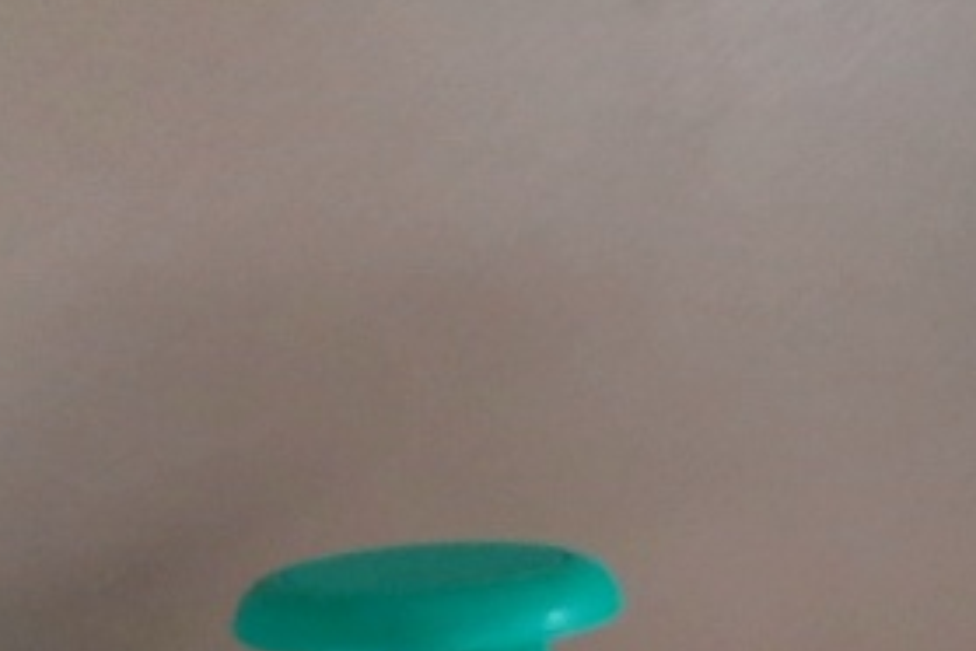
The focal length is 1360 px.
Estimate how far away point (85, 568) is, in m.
0.372
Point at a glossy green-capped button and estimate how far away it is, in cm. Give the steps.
Pixel: (432, 631)
Opposite edges: (236, 631), (578, 631)
Apparent size = 578 - 236 = 342 px
Real size ~ 3.3 cm
Distance from the camera = focal length * real size / apparent size = 1360 * 3.3 / 342 = 13.1 cm
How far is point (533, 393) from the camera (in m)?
0.367
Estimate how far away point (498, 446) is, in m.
0.370
